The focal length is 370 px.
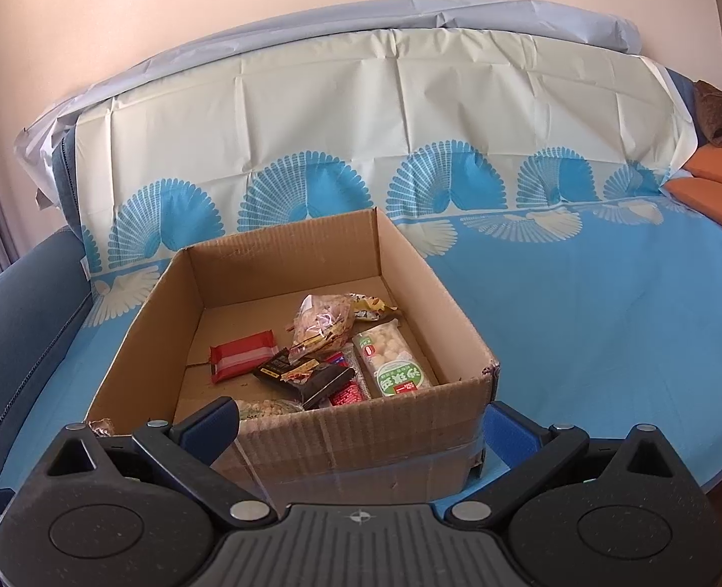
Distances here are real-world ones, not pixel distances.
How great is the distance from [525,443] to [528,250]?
1.942 feet

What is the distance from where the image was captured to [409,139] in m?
0.72

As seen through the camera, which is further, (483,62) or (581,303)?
(483,62)

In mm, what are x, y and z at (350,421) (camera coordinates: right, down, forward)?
(-6, 72, 203)

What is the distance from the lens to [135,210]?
2.174 ft

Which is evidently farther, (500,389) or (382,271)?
(382,271)

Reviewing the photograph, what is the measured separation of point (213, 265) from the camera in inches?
19.43

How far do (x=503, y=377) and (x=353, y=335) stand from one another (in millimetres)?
168

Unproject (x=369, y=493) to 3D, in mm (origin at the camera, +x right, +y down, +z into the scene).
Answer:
(6, 140, 238)

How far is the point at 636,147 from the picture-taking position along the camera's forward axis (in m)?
0.79

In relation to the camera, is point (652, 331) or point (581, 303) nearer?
point (652, 331)

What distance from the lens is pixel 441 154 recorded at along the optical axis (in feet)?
2.40

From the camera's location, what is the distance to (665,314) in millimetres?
409

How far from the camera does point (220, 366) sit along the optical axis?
391 mm

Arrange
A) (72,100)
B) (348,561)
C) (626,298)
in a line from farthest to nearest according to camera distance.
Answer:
(72,100), (626,298), (348,561)

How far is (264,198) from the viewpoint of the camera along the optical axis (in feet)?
2.31

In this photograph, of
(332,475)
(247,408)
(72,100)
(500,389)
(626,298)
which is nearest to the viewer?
(332,475)

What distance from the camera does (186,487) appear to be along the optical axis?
0.198ft

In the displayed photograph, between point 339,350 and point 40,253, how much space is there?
65.7 cm

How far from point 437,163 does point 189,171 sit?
503mm

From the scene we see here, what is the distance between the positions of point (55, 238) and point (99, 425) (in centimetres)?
67.8

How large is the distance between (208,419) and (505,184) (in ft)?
2.65

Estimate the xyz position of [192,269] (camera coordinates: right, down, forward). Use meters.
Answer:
(-0.236, -0.036, 0.488)
